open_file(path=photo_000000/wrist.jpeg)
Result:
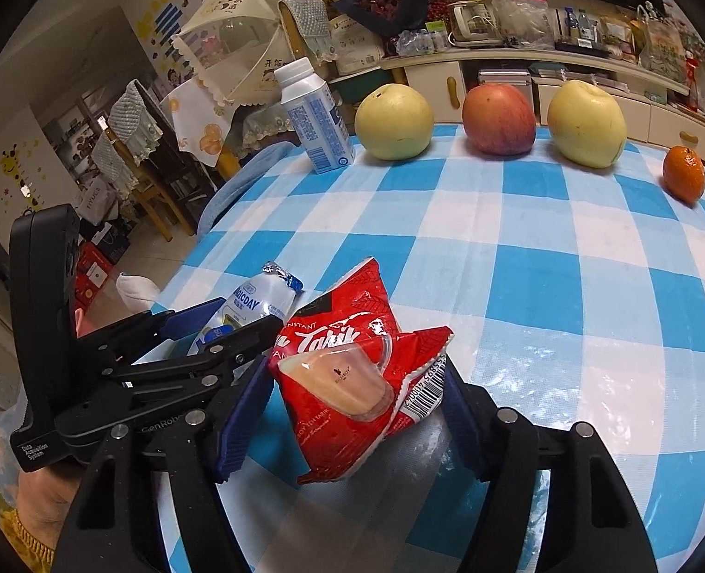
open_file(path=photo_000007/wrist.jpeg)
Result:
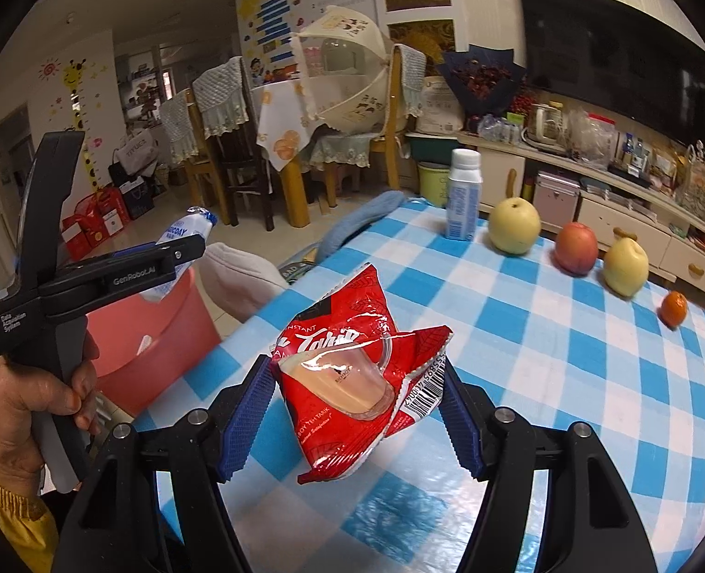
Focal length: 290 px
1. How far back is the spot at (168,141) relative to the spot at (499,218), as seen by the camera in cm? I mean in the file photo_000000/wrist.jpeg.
The spot at (168,141) sits deeper in the scene than the spot at (499,218), by 78.5 centimeters.
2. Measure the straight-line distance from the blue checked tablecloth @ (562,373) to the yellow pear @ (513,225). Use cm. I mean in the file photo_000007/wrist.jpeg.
The estimated distance from the yellow pear @ (513,225) to the blue checked tablecloth @ (562,373) is 21.3 centimeters.
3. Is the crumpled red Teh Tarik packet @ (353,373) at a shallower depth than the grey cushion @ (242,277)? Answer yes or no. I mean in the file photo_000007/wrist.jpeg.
yes
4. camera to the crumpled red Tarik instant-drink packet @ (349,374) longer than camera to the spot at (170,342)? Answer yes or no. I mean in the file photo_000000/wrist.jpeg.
no
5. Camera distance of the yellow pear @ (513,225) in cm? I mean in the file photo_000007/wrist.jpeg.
The distance between the lens and the yellow pear @ (513,225) is 34.1 centimeters.
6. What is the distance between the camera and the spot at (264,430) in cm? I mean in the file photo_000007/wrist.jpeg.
The range from the camera to the spot at (264,430) is 20.8 centimeters.
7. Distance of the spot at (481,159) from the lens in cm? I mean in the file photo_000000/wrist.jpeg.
Looking through the camera, the spot at (481,159) is about 22.5 centimeters away.
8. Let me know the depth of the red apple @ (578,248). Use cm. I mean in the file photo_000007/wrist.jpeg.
In camera coordinates, the red apple @ (578,248) has a depth of 29.6 centimeters.
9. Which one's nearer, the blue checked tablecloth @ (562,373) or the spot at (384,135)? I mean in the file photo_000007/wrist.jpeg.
Of the blue checked tablecloth @ (562,373) and the spot at (384,135), the camera is closer to the blue checked tablecloth @ (562,373).
